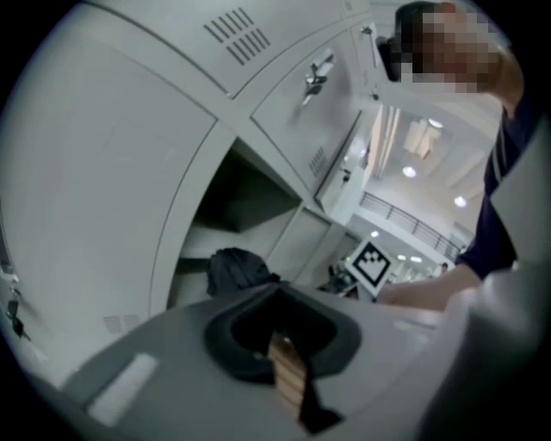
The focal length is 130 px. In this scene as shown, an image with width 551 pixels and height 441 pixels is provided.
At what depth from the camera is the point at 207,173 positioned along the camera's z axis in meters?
0.13

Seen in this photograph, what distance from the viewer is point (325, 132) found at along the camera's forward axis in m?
0.25

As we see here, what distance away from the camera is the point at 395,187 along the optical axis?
201.70 inches

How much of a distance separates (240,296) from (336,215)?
27.45 inches

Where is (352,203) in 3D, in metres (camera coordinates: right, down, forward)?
(0.480, -0.103, 0.759)

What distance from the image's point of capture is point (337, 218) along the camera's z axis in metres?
0.70

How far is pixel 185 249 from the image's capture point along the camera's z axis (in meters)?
0.22

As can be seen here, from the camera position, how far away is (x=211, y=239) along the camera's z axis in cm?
31.1

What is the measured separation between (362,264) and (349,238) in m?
0.18

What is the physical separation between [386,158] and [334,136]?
6.69 meters

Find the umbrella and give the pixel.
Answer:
(234,268)

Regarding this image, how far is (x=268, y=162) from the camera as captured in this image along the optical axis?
0.594 ft

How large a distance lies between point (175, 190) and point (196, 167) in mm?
32

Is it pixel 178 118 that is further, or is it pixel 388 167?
pixel 388 167

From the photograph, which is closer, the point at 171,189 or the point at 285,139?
the point at 171,189

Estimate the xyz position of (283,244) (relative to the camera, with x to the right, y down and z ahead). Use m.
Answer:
(0.018, 0.070, 0.364)

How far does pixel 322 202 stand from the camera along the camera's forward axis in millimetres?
388

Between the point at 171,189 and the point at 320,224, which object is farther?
the point at 320,224
